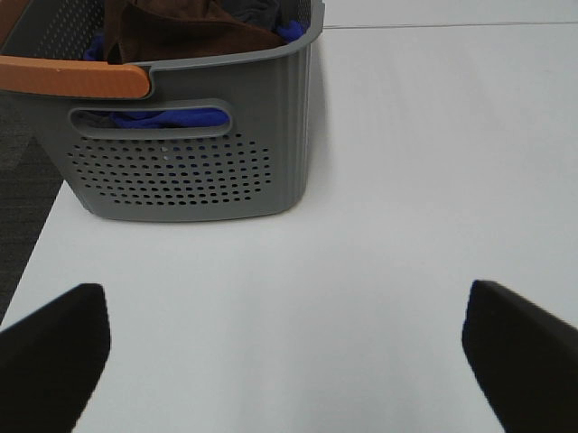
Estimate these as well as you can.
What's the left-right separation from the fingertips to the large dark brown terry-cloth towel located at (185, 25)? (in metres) 0.101 left
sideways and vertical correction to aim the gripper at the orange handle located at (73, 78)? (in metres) 0.141 left, 0.039 up
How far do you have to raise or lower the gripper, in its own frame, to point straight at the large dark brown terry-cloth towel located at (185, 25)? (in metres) 0.074 up
